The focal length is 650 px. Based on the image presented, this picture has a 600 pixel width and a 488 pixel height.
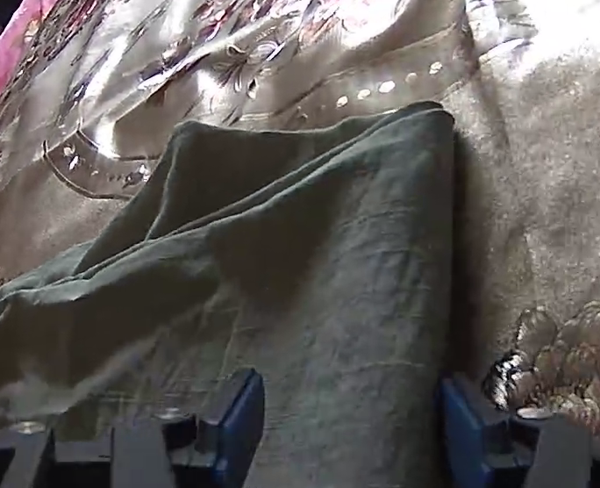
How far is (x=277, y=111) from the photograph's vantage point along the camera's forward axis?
285 mm

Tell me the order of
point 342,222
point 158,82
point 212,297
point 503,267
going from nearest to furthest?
point 503,267
point 342,222
point 212,297
point 158,82

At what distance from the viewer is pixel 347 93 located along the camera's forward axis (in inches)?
10.08

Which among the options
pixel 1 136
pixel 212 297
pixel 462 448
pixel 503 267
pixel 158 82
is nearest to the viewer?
pixel 462 448

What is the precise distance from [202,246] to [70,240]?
0.519ft

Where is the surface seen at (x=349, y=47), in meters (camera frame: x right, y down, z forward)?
(0.021, -0.084, 0.272)

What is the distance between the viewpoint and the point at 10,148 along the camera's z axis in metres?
0.572

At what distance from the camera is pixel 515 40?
0.666 ft

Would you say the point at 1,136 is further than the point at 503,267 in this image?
Yes

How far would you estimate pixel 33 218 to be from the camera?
403mm

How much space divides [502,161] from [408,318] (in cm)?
5.8

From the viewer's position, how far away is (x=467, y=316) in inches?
6.42

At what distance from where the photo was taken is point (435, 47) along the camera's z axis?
23.6 cm

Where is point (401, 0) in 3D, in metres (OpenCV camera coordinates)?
(0.043, -0.104, 0.266)

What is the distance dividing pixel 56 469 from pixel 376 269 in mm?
108

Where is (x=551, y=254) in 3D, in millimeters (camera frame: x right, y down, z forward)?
(62, 3, 156)

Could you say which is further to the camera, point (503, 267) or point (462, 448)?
point (503, 267)

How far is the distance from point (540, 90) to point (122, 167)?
0.257 m

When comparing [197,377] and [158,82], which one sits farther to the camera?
[158,82]

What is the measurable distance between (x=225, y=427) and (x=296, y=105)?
0.650 ft

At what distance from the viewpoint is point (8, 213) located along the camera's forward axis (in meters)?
0.436

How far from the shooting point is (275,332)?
0.196 metres
